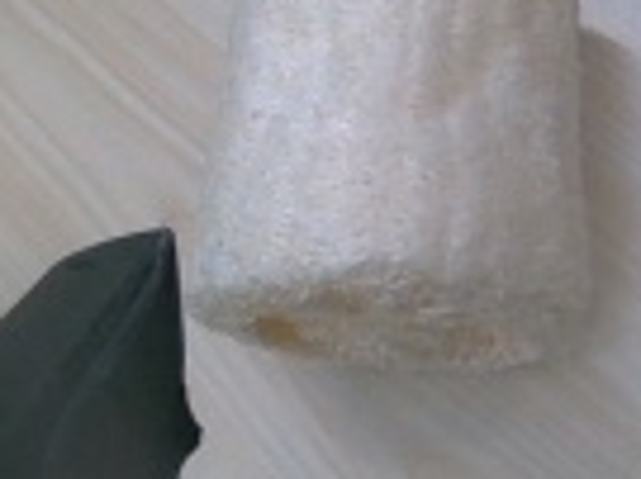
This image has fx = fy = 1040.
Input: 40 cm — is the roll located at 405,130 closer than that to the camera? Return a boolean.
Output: true
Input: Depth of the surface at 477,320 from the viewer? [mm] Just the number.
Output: 161
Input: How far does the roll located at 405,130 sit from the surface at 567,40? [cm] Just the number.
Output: 3.9
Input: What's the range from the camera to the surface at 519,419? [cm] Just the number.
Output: 19.4
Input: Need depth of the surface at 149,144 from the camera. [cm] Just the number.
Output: 25.5
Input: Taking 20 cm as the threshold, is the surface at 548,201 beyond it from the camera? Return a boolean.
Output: false
